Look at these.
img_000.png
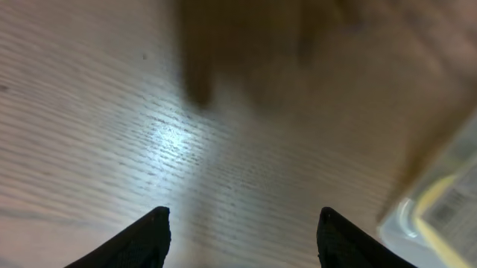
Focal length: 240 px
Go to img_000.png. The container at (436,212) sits 160 millimetres from the gripper's fingertips.
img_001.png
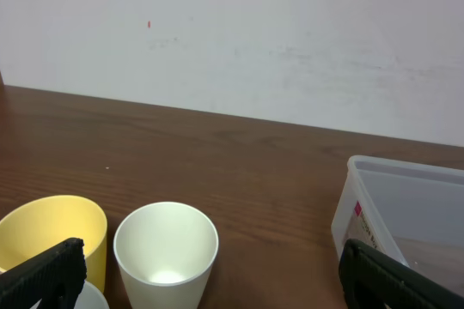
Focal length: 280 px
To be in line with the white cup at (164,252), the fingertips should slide 41 millimetres left.
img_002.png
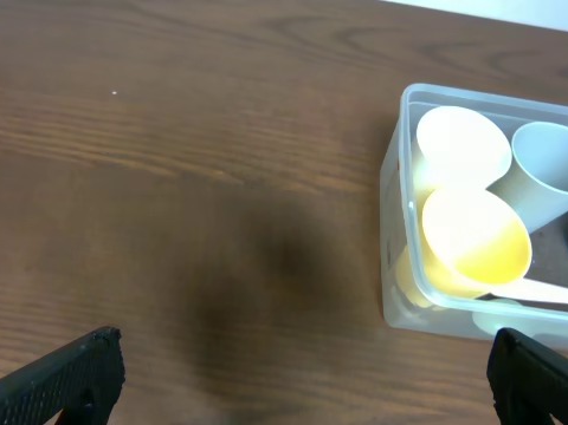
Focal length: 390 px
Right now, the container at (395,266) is 195 millimetres from the gripper tips.
